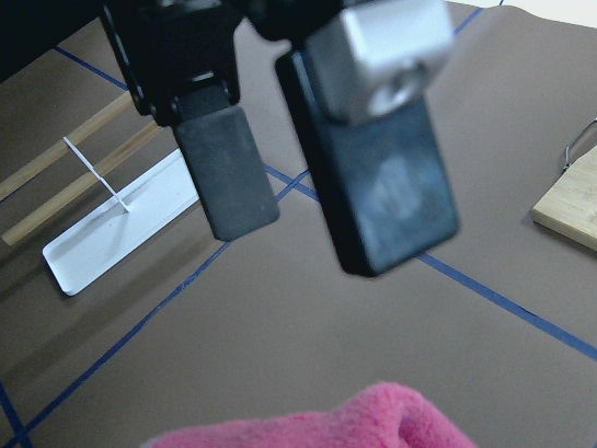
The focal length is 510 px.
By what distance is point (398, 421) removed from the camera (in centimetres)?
13.3

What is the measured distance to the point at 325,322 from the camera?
1.598 feet

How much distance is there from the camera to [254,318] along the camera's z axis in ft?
1.69

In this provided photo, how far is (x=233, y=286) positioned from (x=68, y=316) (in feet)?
0.68

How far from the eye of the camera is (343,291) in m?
0.50

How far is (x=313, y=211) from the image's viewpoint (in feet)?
1.91

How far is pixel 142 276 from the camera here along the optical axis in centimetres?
59.7

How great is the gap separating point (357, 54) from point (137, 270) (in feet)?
1.76

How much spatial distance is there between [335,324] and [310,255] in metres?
0.09

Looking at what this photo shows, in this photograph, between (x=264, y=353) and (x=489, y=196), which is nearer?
(x=264, y=353)

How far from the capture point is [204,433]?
14.4 centimetres

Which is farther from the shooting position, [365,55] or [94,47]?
[94,47]

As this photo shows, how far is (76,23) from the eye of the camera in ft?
3.70

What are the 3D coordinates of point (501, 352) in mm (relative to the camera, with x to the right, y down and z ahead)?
(168, 107, 421)

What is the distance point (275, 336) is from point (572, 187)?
31.9 cm

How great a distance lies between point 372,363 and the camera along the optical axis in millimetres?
447

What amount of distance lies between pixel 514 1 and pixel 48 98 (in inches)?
34.50

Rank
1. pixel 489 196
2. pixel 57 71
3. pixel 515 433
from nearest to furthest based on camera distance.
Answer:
pixel 515 433 → pixel 489 196 → pixel 57 71

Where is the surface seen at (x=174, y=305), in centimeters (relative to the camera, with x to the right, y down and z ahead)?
(-13.6, 8.9, 55.6)

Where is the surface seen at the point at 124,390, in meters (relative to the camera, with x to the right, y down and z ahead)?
(-0.174, 0.167, 0.506)

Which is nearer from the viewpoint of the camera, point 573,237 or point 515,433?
point 515,433

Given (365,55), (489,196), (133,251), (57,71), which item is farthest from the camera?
(57,71)

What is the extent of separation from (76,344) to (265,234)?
242 millimetres
